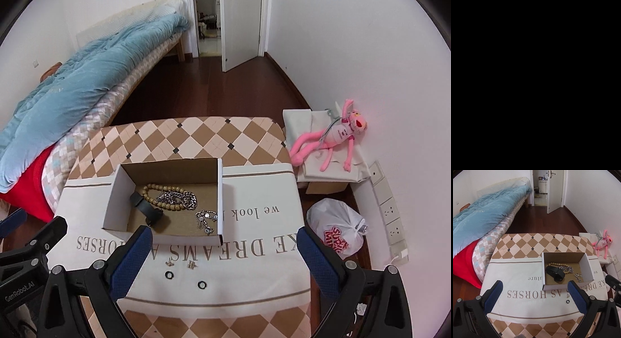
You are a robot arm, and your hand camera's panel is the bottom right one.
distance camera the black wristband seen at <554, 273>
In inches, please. 10.4 inches
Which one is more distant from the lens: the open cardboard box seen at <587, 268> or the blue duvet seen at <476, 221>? the blue duvet
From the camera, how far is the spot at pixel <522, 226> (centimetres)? 133.1 centimetres
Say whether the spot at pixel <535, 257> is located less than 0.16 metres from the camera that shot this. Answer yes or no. no
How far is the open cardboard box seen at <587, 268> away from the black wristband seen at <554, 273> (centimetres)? 13.4 centimetres
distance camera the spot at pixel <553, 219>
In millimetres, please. 1498 millimetres
